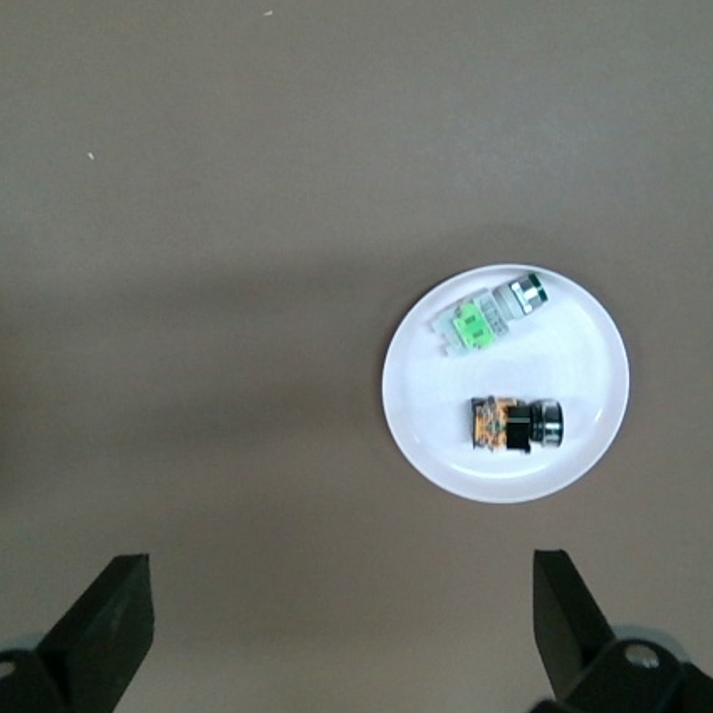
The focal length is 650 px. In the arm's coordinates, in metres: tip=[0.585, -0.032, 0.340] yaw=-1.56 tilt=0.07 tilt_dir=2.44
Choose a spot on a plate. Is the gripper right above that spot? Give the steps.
Plate: at (566, 354)
Going straight down, the gripper lands at: (386, 330)
Error right in the image ≈ 0.136 m
Error up in the image ≈ -0.019 m
Image right, in the arm's axes = (cos(yaw), sin(yaw)) = (cos(-1.56), sin(-1.56)) = (0.011, -1.000)
Image up, in the arm's axes = (-sin(yaw), cos(yaw)) = (1.000, 0.011)
Move = error right × image right + error up × image up = 0.136 × (0.011, -1.000) + (-0.019) × (1.000, 0.011) = (-0.018, -0.136) m
New position = tip + move = (0.585, -0.032) + (-0.018, -0.136) = (0.567, -0.168) m
Length of the move = √((-0.018)² + (-0.136)²) = 0.137 m
Lined up (within 0.02 m)? 0.137 ≥ 0.02, so no
